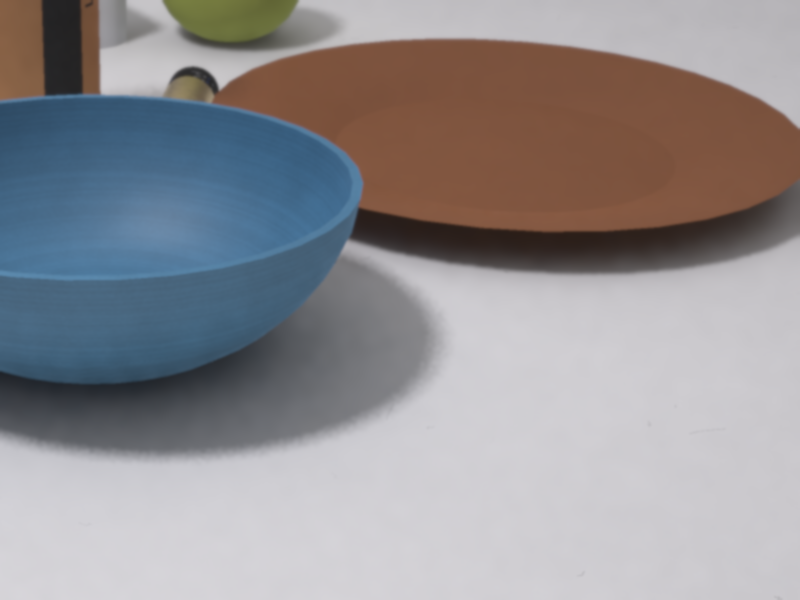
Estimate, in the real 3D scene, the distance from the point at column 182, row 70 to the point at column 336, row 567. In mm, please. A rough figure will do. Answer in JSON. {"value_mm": 344}
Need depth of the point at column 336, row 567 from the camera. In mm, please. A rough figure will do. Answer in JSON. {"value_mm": 433}
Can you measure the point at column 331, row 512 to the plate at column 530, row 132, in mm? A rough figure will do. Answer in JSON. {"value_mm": 308}
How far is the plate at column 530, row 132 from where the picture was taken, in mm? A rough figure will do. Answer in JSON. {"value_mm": 730}
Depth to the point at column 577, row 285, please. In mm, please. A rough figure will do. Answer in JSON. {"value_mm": 598}
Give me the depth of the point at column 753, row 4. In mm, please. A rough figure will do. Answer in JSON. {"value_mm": 959}
